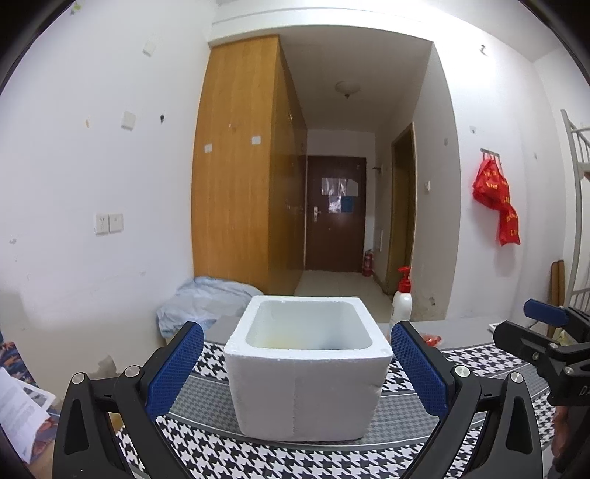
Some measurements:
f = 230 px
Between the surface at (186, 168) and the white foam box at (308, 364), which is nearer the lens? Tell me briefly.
The white foam box at (308, 364) is closer.
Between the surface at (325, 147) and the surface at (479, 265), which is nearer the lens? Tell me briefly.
The surface at (479, 265) is closer.
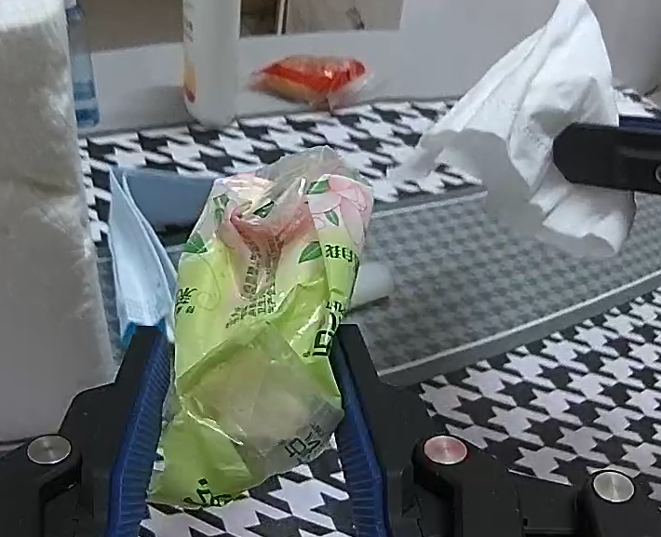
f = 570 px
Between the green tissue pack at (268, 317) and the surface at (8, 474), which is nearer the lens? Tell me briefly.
The surface at (8, 474) is closer.
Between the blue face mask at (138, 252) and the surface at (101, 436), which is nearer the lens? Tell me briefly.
The surface at (101, 436) is closer.
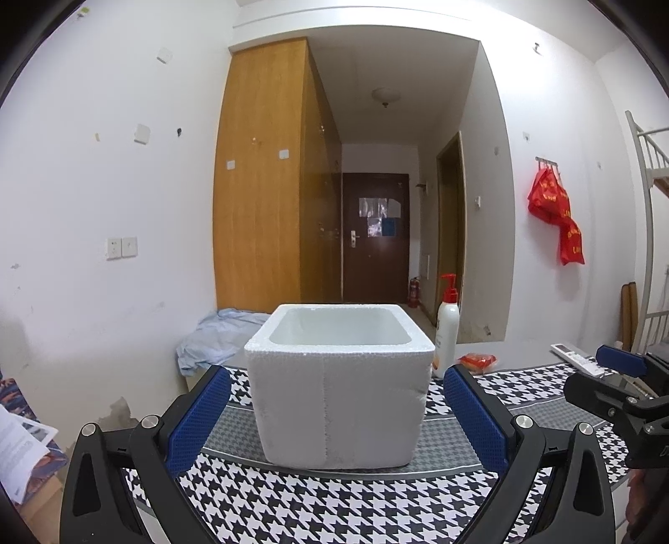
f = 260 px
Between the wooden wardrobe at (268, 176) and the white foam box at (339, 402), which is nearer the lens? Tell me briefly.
The white foam box is closer.
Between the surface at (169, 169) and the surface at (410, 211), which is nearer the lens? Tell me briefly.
The surface at (169, 169) is closer.
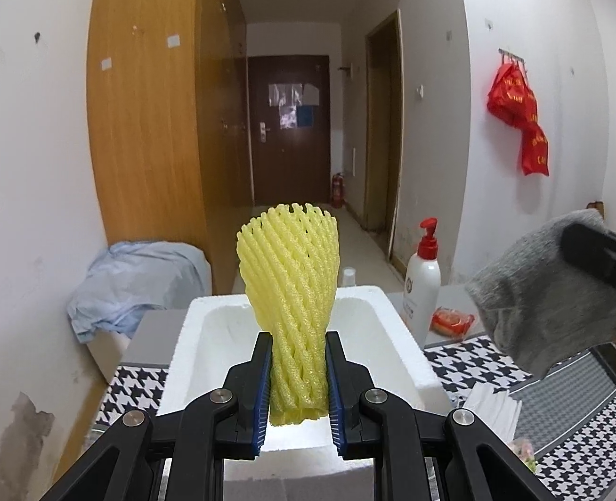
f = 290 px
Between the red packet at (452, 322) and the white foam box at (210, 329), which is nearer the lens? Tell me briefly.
The white foam box is closer.
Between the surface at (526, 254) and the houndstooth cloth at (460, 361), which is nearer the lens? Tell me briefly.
The surface at (526, 254) is closer.
